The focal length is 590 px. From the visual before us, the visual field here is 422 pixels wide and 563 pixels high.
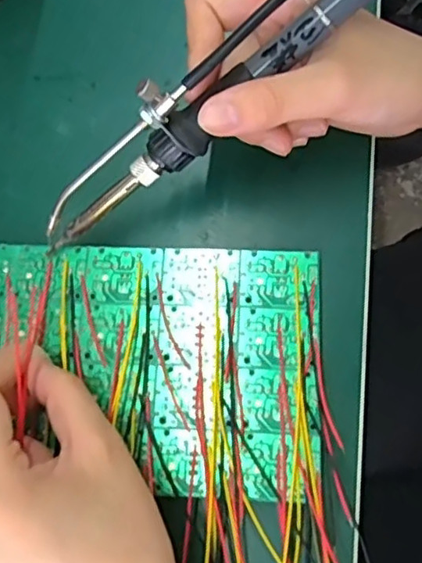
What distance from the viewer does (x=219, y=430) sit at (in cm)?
25.9

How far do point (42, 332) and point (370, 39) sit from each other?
7.37 inches

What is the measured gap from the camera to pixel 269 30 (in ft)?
0.767

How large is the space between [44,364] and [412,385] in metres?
0.243

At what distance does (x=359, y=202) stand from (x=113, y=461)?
0.516ft

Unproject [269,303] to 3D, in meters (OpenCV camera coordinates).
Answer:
(0.026, 0.009, 0.264)

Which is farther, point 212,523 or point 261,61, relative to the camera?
point 212,523

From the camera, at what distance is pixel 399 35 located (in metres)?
0.239

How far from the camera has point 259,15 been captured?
213mm

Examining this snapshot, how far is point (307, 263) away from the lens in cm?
26.6

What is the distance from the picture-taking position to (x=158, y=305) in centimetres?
26.9

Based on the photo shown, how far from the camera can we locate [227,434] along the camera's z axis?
25.8 cm

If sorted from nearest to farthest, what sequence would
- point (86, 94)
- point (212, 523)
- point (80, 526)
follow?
point (80, 526) < point (212, 523) < point (86, 94)

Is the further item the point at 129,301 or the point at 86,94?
the point at 86,94

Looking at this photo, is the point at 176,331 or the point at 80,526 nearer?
the point at 80,526

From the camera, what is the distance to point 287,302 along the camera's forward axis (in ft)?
0.862

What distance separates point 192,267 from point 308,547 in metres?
0.121

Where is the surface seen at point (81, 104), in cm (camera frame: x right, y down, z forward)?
(-6.7, -9.2, 29.9)

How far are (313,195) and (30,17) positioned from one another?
18.2 centimetres

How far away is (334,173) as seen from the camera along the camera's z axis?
0.284m

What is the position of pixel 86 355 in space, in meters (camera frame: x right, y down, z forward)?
(-0.054, 0.031, 0.268)

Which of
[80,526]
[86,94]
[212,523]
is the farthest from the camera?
[86,94]

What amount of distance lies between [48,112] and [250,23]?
132 millimetres
